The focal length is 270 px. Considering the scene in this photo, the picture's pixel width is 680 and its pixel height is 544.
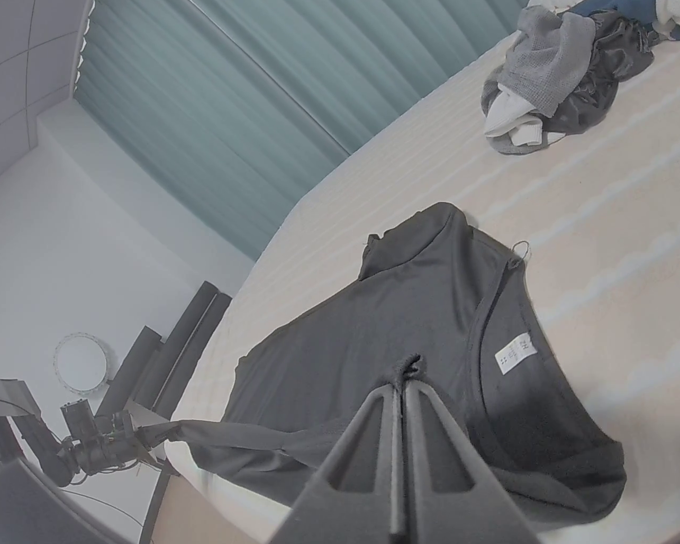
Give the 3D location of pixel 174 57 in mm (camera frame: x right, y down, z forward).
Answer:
(-1213, -1401, 1440)

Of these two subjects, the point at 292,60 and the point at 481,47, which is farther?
the point at 292,60

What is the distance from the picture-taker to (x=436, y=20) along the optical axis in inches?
38.28

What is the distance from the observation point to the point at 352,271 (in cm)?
48.0

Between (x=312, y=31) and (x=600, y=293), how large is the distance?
1.706 meters

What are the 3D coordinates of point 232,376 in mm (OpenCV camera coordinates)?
(-267, 255, 653)

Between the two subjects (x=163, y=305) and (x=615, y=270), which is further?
(x=163, y=305)

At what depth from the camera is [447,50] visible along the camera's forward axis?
106.6 cm

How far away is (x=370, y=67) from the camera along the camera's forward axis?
4.085ft

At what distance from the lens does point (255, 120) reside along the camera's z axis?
1672mm

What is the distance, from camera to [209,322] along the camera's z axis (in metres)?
2.337

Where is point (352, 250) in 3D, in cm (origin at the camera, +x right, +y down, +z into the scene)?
(2.4, -4.1, 53.7)

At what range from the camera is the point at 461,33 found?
3.206 feet

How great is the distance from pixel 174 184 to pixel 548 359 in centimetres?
284.0

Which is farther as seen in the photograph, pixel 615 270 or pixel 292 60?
pixel 292 60

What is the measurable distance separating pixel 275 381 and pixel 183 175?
238.0cm

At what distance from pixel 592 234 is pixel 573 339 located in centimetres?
9.7

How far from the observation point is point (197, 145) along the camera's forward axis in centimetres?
193.8

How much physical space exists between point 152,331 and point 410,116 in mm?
2416

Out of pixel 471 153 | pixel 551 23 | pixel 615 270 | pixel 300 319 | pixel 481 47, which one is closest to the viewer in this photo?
pixel 615 270

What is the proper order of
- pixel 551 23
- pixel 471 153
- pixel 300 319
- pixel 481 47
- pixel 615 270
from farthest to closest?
1. pixel 481 47
2. pixel 300 319
3. pixel 471 153
4. pixel 551 23
5. pixel 615 270

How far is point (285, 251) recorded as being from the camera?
1.007 meters

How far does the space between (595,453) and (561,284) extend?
128 millimetres
